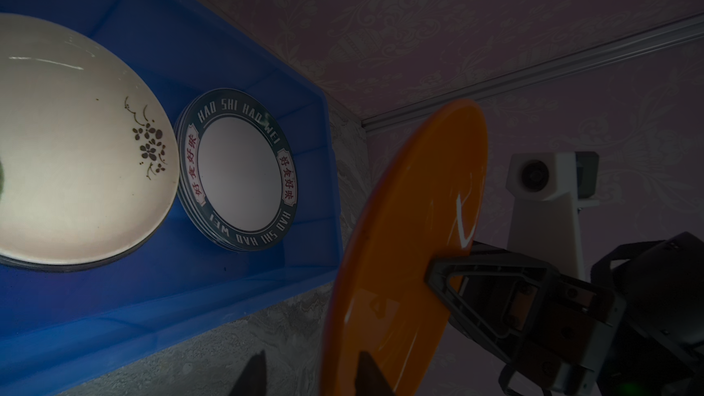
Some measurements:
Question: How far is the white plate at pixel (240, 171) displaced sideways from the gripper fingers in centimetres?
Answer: left by 8.6

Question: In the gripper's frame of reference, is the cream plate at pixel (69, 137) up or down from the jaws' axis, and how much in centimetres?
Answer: up by 4.0

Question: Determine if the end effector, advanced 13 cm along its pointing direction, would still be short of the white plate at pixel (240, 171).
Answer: Yes

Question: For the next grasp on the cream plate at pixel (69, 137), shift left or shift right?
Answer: left

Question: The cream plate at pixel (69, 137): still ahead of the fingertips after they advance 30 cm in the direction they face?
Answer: No

